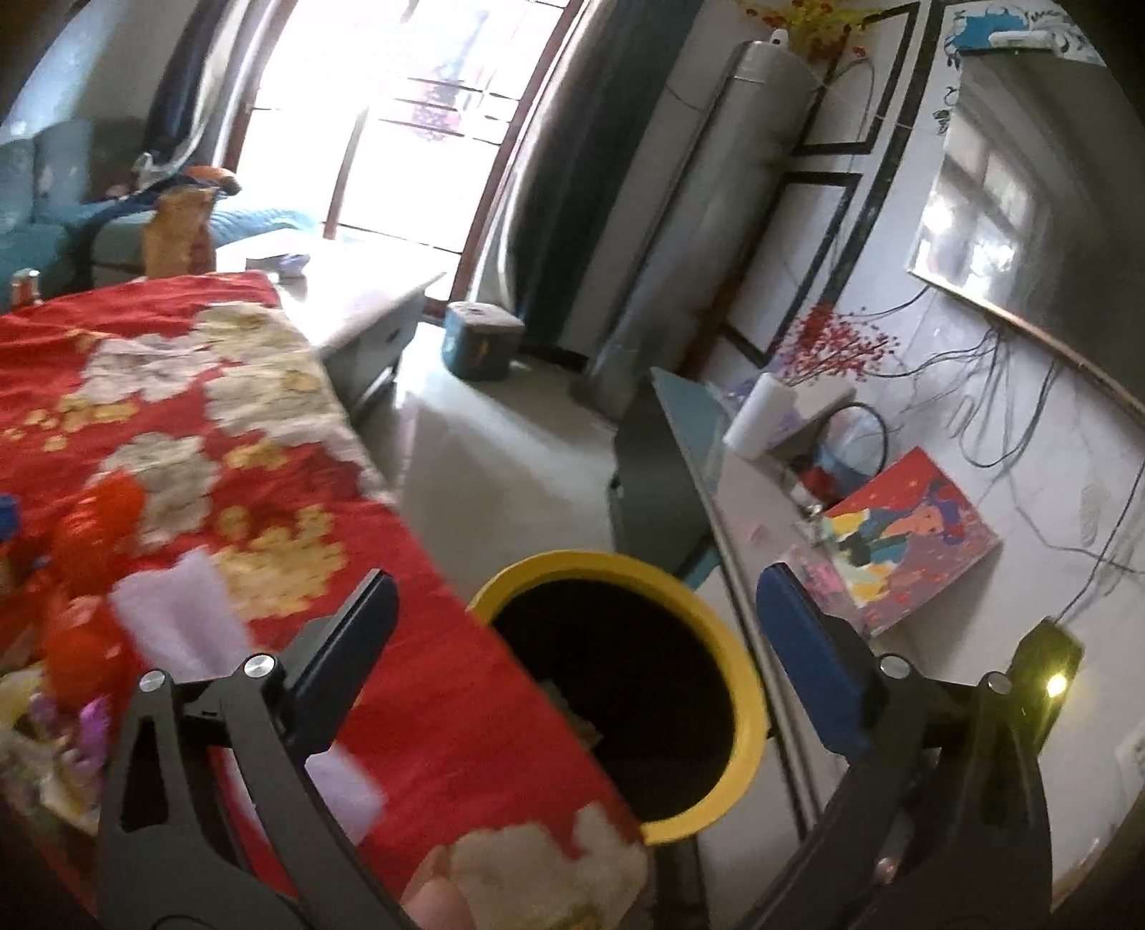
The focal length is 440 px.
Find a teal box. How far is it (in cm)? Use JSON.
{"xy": [484, 348], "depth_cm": 164.1}
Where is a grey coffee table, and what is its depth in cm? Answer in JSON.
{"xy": [358, 301], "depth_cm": 93.3}
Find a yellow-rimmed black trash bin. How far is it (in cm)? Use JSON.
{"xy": [745, 705], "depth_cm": 32.4}
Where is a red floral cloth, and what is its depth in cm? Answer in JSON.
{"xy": [237, 430], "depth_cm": 25.3}
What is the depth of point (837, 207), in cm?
110.7
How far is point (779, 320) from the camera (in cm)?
135.4
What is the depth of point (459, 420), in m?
1.47
